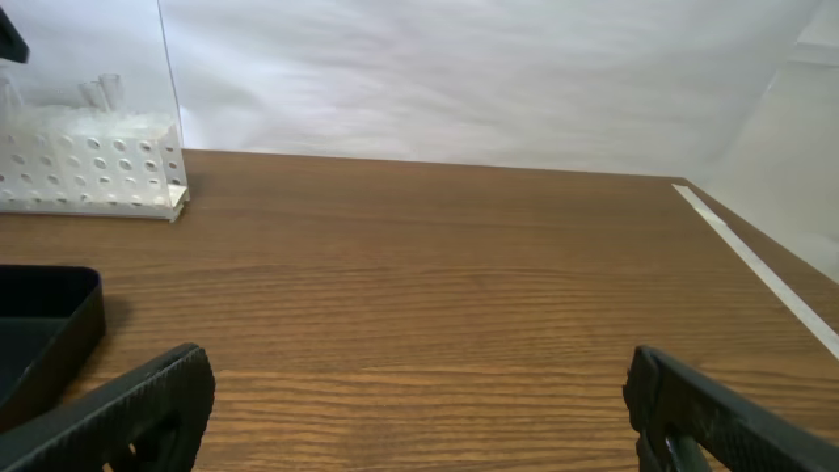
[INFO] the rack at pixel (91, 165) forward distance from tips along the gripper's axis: 29.9 cm
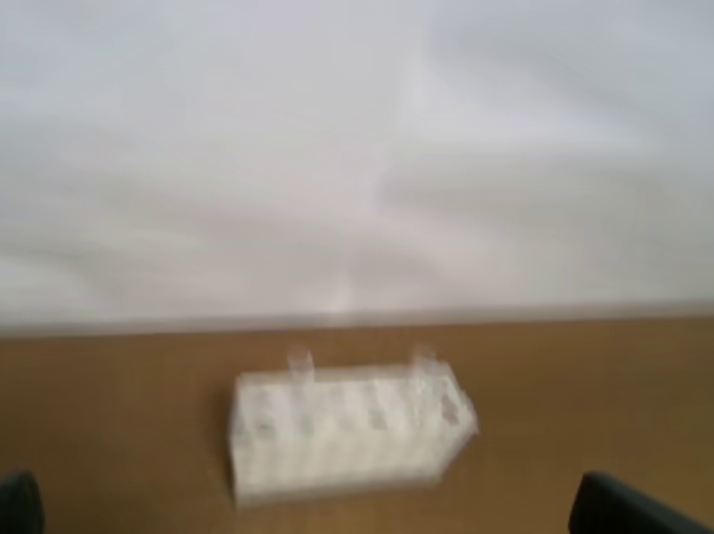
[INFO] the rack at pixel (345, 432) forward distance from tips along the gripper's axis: 23.6 cm
